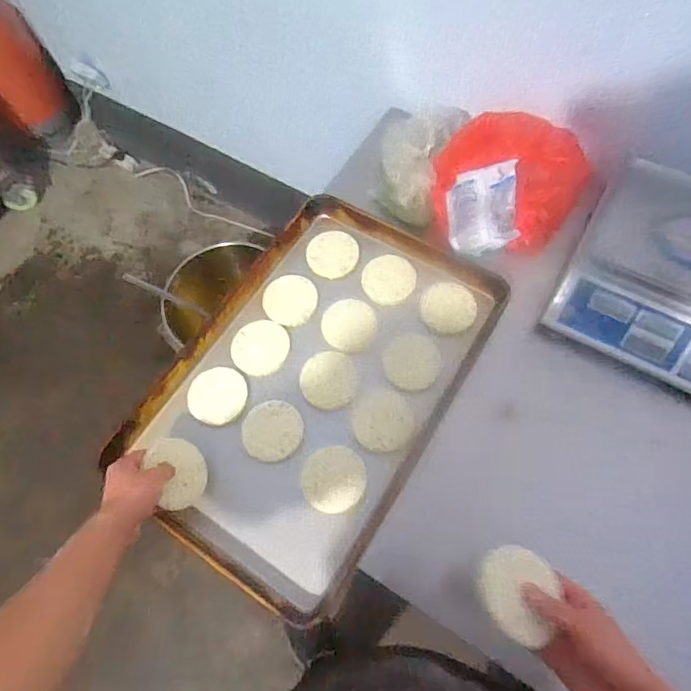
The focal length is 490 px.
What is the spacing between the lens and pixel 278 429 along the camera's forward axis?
2.490 feet

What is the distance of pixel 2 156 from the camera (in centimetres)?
199.6

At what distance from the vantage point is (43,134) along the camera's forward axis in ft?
6.722

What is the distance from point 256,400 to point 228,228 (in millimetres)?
1566

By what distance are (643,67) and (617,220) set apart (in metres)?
0.340

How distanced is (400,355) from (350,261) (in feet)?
0.665

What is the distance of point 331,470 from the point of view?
0.742 meters

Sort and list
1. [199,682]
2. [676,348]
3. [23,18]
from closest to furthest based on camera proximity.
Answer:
1. [676,348]
2. [199,682]
3. [23,18]

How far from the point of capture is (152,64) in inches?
70.02

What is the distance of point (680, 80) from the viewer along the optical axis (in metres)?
0.871

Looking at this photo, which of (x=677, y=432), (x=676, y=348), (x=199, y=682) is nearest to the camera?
(x=676, y=348)

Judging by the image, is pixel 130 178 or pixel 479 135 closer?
pixel 479 135

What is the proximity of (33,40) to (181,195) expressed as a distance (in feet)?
2.522

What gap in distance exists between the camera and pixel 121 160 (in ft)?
7.003

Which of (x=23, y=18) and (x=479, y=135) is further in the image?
(x=23, y=18)

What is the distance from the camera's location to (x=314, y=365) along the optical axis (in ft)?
2.644

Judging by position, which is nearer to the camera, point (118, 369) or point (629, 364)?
point (629, 364)

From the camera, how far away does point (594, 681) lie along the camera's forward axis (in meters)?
0.475

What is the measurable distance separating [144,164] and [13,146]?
518 millimetres

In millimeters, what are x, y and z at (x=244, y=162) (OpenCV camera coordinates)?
(-399, -721, 1930)

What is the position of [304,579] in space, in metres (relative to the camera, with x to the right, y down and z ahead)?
(-0.057, 0.327, 0.687)

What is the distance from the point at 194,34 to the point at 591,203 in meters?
1.543

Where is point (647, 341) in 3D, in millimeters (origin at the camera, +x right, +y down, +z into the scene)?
(462, -6, 754)
